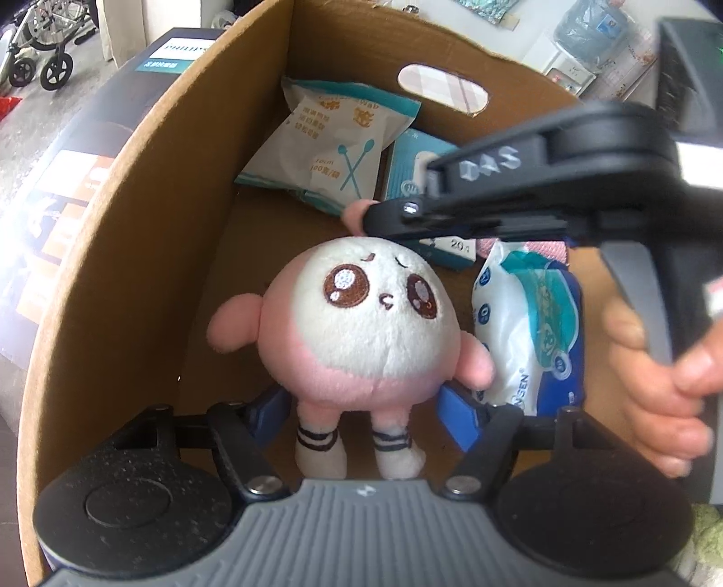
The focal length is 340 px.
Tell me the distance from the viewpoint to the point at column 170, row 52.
Roughly 13.6 in.
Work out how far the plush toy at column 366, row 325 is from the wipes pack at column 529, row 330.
Roughly 4.4 in.
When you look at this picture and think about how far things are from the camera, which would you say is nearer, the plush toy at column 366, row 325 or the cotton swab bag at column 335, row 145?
The plush toy.
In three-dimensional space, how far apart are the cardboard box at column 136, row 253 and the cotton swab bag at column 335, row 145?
Roughly 5.7 in.
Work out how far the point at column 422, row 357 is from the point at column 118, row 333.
Roughly 4.5 in.
